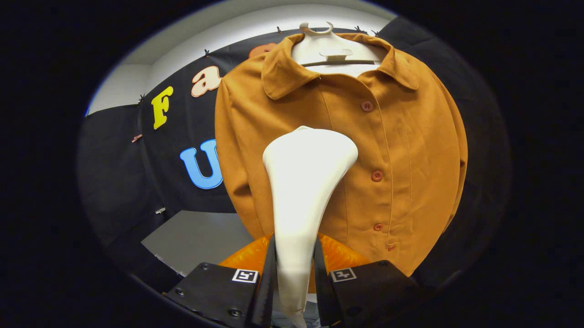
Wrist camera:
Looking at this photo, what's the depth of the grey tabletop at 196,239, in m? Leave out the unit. 0.32
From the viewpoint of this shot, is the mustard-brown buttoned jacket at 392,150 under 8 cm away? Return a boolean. false
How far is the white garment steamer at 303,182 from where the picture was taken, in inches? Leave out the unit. 5
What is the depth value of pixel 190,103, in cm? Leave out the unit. 67
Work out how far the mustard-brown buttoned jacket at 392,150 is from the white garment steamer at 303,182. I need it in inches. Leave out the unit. 5
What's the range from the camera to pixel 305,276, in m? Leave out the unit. 0.10
